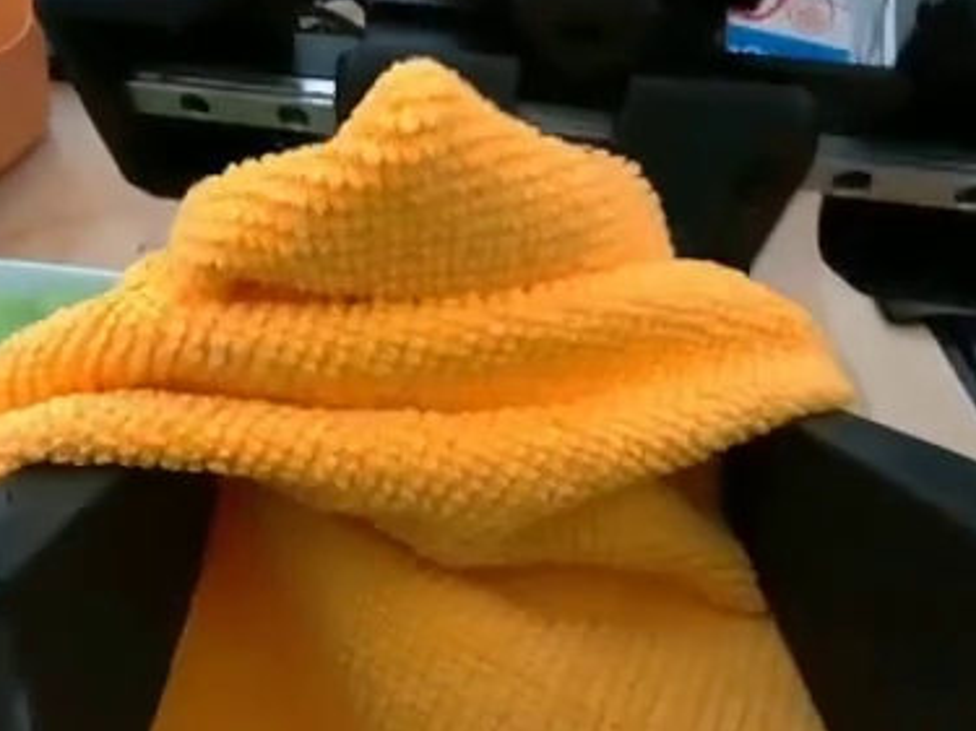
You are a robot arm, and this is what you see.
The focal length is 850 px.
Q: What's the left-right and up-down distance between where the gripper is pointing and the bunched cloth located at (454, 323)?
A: 0.1 inches left / 0.9 inches up.
